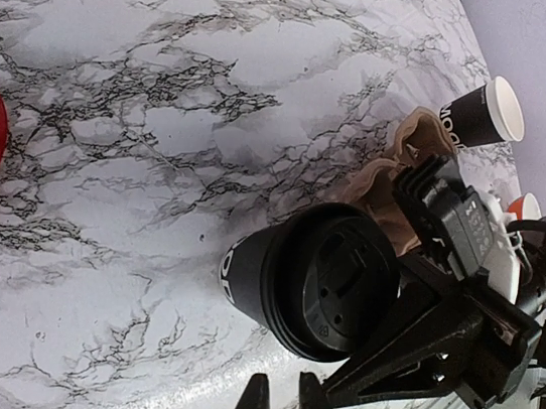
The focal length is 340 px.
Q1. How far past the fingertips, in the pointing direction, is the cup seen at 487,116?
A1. 12.2 inches

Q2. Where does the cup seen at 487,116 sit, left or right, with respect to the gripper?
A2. right

